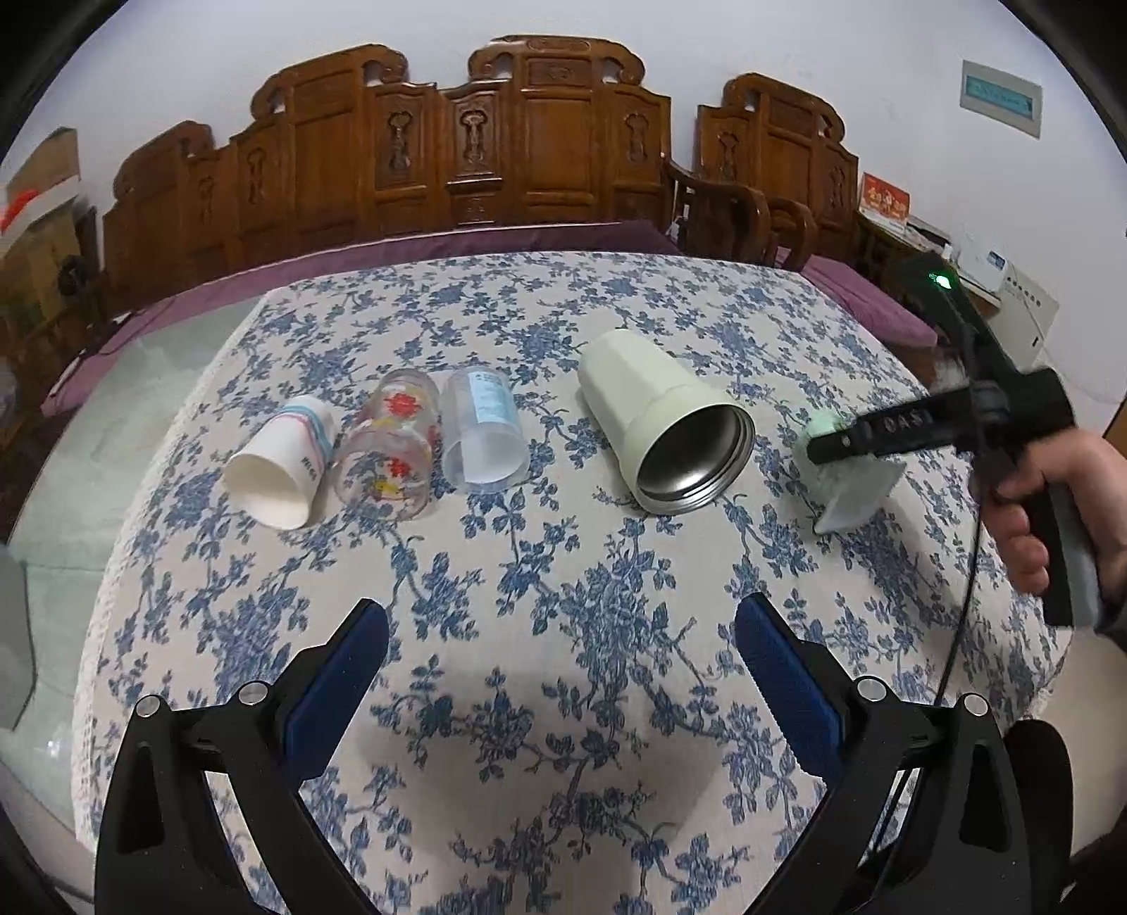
| the cream steel-lined tumbler @ <658, 416> distance from lens | 24.4 cm |
| blue-flowered tablecloth (x, y) | <563, 704> |
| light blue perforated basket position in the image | can't see any light blue perforated basket |
| pixel of the white paper cup | <282, 469> |
